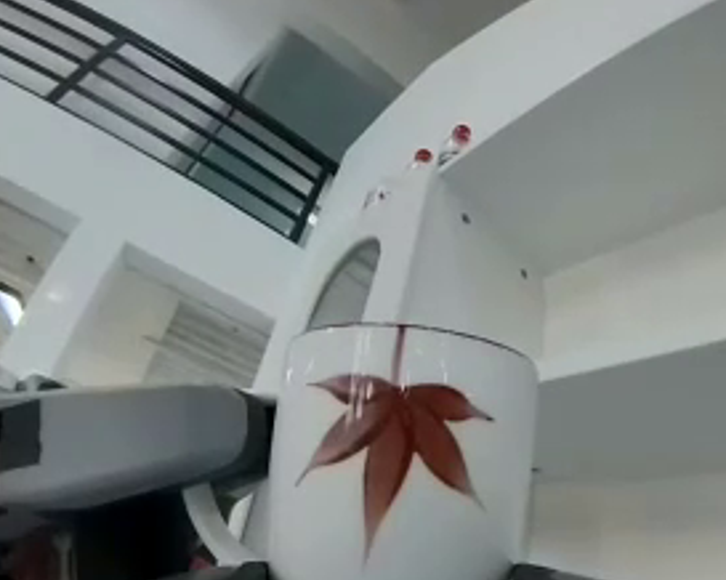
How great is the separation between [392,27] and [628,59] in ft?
14.79

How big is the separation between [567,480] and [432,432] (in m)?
0.40

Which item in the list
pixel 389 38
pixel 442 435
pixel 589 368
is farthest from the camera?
pixel 389 38

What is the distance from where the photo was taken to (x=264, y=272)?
2041 mm

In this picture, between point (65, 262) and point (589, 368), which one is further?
point (65, 262)

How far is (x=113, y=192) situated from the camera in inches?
67.85

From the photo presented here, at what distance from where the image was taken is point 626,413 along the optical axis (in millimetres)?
221

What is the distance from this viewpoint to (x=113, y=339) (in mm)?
2832

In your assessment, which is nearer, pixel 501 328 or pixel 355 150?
pixel 501 328

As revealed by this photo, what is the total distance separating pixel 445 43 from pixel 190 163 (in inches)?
139.13

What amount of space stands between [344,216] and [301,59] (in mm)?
2550

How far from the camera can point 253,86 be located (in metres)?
3.67

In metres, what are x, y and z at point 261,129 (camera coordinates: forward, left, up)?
(2.680, 0.682, 1.098)

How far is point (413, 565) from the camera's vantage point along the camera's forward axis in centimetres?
7.0

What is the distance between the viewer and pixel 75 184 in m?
1.63

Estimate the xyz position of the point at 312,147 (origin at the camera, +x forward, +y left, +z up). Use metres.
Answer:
(2.807, 0.355, 1.000)

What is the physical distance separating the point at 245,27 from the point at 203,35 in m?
0.46

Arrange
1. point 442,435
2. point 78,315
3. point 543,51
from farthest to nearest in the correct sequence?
point 78,315, point 543,51, point 442,435

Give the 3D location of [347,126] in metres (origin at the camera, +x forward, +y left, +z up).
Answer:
(4.255, 0.180, 1.750)

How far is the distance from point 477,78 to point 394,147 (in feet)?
1.66

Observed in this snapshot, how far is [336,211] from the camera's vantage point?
2.15 meters

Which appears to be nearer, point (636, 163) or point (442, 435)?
point (442, 435)

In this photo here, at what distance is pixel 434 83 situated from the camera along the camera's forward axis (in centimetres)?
191.7
